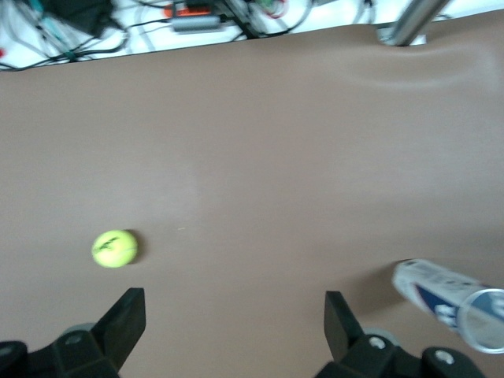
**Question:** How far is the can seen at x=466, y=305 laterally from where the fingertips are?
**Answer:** 26.7 centimetres right

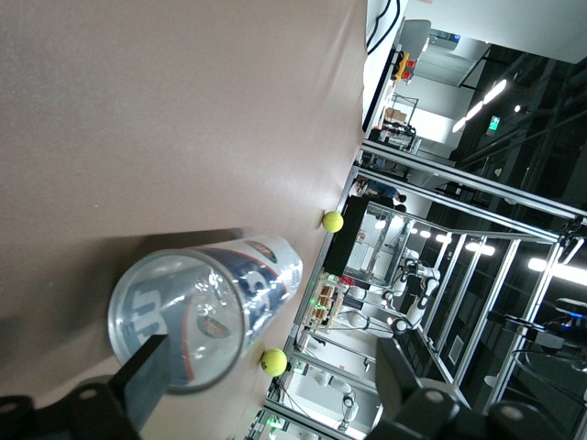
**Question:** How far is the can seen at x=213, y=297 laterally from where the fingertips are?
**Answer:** 3.8 centimetres left

